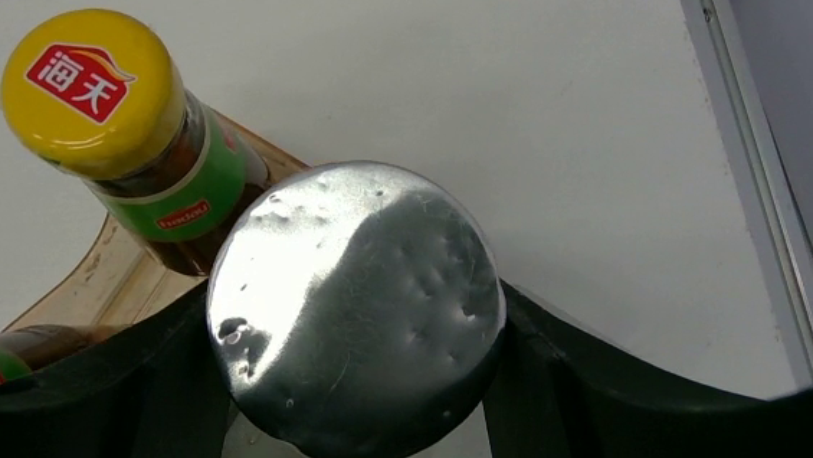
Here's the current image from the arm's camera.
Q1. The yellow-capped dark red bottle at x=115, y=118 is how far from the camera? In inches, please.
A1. Around 4.0in.

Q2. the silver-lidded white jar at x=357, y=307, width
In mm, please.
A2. I'd say 54mm.

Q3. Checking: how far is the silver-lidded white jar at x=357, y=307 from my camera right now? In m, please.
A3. 0.103m or so.

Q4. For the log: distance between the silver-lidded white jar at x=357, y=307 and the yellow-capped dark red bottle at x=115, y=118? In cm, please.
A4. Best guess: 5.6cm.

